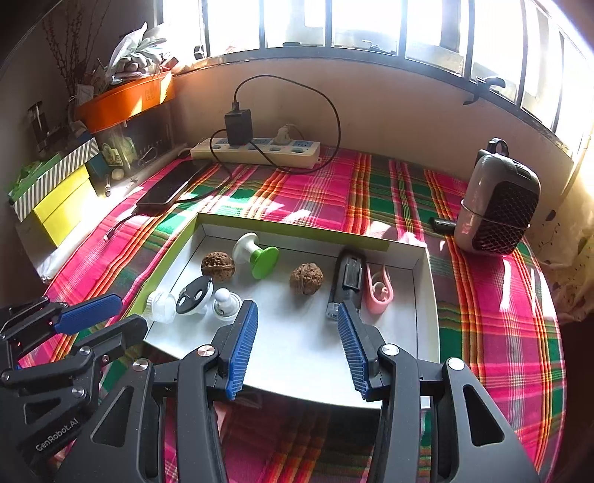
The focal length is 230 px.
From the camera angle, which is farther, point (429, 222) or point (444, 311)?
point (429, 222)

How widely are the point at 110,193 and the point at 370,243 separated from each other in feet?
1.65

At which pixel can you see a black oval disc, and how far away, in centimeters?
(195,294), 17.5 centimeters

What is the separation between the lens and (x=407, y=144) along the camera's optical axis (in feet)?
1.28

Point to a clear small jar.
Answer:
[162, 305]

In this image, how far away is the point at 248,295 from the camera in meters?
0.20

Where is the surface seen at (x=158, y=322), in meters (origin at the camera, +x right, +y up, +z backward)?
(-0.127, -0.068, -0.177)

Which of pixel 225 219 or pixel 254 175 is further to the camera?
pixel 254 175

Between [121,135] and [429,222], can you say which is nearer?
[429,222]

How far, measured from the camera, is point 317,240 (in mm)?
220

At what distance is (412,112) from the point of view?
340 millimetres

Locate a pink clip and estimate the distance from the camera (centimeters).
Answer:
(379, 292), 19.1 centimeters

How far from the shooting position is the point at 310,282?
186 mm

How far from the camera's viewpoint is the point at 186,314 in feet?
0.56

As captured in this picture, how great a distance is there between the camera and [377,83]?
325 millimetres

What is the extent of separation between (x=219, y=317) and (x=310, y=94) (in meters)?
0.43

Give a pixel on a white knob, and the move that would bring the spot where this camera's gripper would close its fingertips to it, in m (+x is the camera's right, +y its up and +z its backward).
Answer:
[225, 303], offset (-0.057, -0.007, -0.044)

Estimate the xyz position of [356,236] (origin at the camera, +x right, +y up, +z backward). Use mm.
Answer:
(56, 11, -206)

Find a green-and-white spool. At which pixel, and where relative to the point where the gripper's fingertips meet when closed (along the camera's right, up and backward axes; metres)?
[256, 255], offset (-0.035, 0.031, -0.071)

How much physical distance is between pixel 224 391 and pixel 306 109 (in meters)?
0.48

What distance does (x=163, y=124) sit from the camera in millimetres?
434

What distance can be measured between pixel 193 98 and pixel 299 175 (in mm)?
369

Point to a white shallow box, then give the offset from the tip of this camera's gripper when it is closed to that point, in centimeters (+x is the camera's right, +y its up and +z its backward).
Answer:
(297, 346), offset (0.1, -4.0, -4.1)
